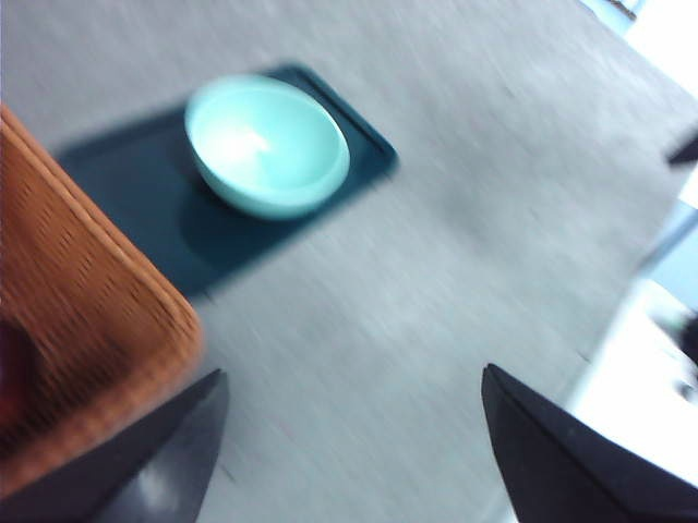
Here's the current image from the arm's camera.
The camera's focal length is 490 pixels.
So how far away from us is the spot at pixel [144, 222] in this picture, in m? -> Maybe 0.369 m.
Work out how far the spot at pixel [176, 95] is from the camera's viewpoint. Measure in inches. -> The depth is 17.6 in.
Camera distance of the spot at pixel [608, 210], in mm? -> It's 573 mm away.
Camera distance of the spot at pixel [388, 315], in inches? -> That's 15.8 in.
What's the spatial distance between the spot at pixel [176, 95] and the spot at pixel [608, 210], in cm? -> 47.8 cm
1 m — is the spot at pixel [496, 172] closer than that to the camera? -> yes
